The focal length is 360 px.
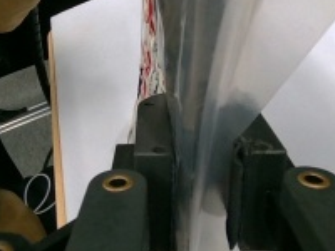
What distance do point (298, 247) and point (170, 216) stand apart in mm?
28

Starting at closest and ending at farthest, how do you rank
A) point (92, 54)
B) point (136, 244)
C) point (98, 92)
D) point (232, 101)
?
point (136, 244), point (232, 101), point (98, 92), point (92, 54)

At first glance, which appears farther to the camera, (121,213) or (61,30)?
(61,30)

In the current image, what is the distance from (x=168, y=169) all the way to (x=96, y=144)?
0.264 m

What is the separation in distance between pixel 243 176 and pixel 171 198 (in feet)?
0.055

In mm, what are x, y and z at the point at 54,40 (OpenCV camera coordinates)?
(-150, -112, 472)

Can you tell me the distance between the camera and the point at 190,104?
0.077 meters

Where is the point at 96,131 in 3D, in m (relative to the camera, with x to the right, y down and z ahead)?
(-0.068, 0.005, 0.346)

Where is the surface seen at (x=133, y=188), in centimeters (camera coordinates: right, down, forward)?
(-0.7, 1.2, 7.1)

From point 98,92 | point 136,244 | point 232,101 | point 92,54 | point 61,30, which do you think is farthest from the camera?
point 61,30

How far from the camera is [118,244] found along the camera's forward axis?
0.187 feet

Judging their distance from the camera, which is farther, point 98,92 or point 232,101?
point 98,92

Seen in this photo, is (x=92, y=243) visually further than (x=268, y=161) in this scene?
No

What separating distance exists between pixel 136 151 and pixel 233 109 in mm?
23

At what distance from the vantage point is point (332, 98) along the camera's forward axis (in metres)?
0.287

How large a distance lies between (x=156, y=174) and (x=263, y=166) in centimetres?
2.3

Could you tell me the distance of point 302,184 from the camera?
73mm

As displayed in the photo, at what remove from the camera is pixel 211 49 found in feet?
0.232

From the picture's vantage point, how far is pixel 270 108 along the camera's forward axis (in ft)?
0.961

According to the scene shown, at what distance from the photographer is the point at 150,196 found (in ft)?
0.267

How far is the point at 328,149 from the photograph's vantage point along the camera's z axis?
0.261 meters

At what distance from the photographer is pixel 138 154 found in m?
0.080

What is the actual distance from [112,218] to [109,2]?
0.474 meters
